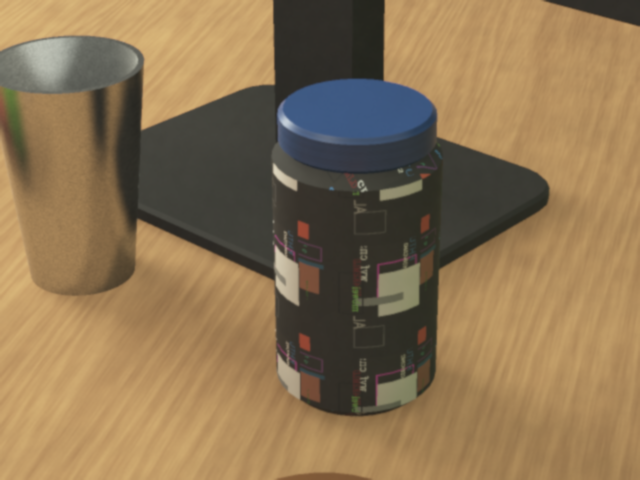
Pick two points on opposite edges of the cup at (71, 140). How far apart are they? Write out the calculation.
Physical size ~ 12.3 cm
Edge pixels: (71, 295), (72, 35)
Apparent size = sqrt((72 - 71)**2 + (295 - 35)**2) = 260 px
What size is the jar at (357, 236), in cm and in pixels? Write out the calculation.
Physical size ~ 13.7 cm
Edge pixels: (357, 79), (357, 415)
Apparent size = 415 - 79 = 336 px
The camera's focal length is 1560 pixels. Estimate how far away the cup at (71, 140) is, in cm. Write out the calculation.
Distance = focal length * physical size / apparent size = 1560 * 12.3 / 260 = 73.8 cm
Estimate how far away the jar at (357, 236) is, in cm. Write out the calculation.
Distance = focal length * physical size / apparent size = 1560 * 13.7 / 336 = 63.6 cm
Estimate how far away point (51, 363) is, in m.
0.685
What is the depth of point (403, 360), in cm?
63.4
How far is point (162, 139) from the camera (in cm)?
87.1
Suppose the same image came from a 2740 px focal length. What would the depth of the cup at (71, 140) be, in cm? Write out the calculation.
Distance = focal length * physical size / apparent size = 2740 * 12.3 / 260 = 129.6 cm
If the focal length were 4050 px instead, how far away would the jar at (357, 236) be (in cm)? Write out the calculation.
Distance = focal length * physical size / apparent size = 4050 * 13.7 / 336 = 165.1 cm
